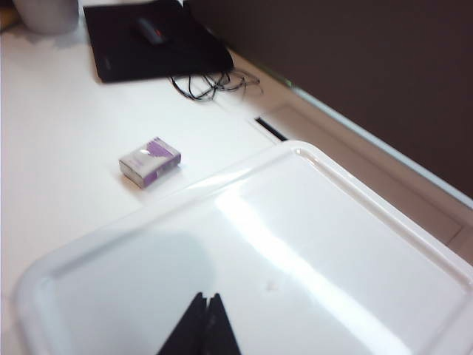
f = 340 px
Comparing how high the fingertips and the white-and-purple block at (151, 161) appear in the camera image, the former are lower.
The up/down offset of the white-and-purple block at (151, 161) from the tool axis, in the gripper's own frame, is 15.7cm down.
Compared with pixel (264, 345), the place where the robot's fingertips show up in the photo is higher.
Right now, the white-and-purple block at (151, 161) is 41.8cm from the gripper tips.
